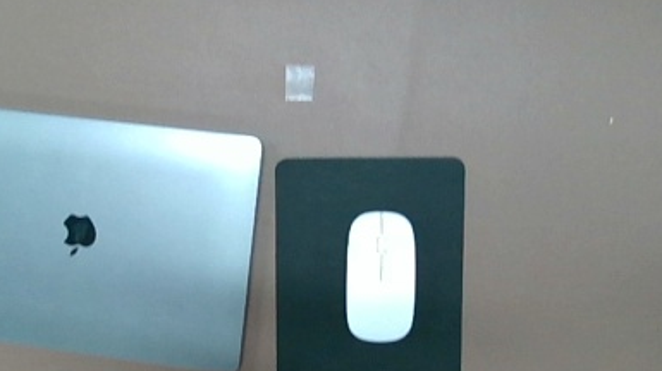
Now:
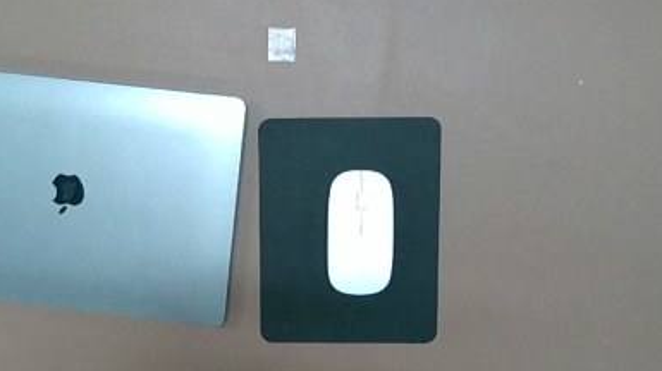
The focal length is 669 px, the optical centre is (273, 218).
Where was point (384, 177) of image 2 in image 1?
[405, 219]
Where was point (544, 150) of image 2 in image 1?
[573, 191]
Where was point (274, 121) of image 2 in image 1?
[291, 160]
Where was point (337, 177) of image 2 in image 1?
[357, 219]
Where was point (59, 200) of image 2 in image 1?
[70, 241]
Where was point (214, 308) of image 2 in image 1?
[228, 353]
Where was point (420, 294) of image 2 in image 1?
[443, 340]
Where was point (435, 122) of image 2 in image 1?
[459, 163]
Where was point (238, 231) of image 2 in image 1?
[254, 273]
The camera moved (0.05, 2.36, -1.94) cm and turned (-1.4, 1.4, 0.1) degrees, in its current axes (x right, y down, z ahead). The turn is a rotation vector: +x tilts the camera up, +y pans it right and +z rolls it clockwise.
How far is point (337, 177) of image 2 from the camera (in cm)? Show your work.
In image 1: (357, 219)
Lens distortion: small
Corrected for the turn = (357, 219) rotated by (1.4, -1.4, -0.1) degrees = (340, 203)
Disparity in y = 203 - 177 = 26 px
Pixels from centre = 203 - 218 = -15 px
Depth = (focal length · move down - pixels from centre · move ahead) / disparity = (669 · 2.36 - (-15) · (-1.94)) / 26 = (1578.84 - 29.1) / 26 = 1549.74 / 26 = 59.6 cm
